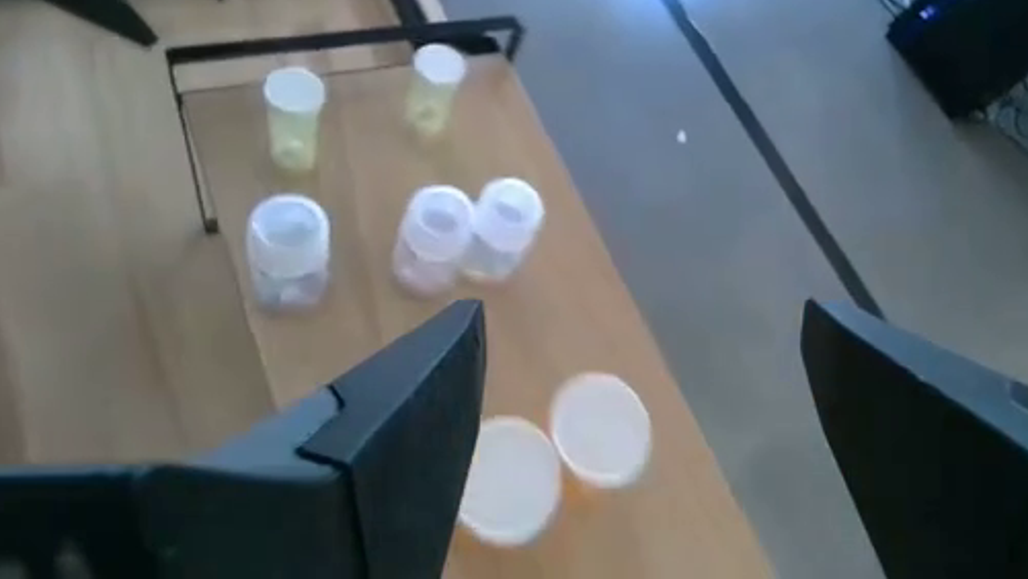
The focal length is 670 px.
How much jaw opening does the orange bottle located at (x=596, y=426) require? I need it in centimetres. The width across the orange bottle located at (x=596, y=426) works out to 4.5 centimetres.
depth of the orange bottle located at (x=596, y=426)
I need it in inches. Along the camera's viewing axis, the orange bottle located at (x=596, y=426) is 11.0 inches out.
